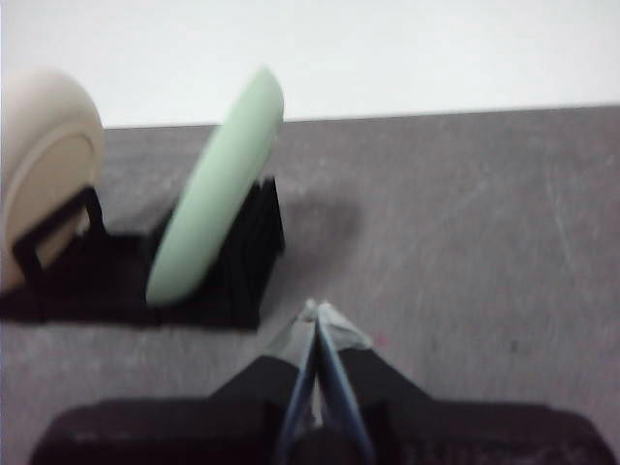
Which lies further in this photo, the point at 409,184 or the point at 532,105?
the point at 532,105

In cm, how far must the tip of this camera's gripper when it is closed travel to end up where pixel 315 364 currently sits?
1.9

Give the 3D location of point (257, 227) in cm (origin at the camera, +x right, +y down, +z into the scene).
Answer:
(-4.7, -0.3, 33.8)

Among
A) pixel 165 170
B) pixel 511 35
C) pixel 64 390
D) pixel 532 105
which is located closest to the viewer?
pixel 64 390

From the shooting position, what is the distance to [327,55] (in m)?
0.72

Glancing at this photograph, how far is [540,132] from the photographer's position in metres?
0.63

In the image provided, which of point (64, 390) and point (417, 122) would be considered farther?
point (417, 122)

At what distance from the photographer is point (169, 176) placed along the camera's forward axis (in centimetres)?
60.6

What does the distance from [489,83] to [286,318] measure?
562 mm

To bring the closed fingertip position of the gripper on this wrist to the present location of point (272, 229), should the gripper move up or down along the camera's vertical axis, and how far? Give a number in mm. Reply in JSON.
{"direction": "up", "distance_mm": 28}

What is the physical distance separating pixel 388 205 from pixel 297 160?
0.599 ft

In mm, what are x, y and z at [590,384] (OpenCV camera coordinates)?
(169, 95, 271)

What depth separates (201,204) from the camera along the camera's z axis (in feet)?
0.80

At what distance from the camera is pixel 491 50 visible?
0.68 meters

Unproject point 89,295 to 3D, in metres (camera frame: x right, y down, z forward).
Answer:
(-0.199, 0.057, 0.384)

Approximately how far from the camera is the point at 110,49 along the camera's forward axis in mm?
757

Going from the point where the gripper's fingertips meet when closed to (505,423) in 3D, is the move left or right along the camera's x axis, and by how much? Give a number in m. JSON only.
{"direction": "right", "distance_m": 0.024}

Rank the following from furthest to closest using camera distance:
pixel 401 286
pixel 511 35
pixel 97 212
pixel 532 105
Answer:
1. pixel 532 105
2. pixel 511 35
3. pixel 97 212
4. pixel 401 286

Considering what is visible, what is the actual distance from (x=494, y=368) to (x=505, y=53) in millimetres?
566

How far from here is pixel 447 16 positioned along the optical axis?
2.185ft

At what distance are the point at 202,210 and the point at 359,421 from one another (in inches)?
7.51

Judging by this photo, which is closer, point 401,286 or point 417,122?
point 401,286

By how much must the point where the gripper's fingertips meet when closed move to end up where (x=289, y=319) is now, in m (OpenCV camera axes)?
(-0.022, 0.043, 0.209)

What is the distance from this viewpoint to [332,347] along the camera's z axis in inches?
3.97

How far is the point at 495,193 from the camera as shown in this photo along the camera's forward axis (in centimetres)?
48.6

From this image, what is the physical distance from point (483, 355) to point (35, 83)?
360 mm

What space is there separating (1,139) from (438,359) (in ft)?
1.05
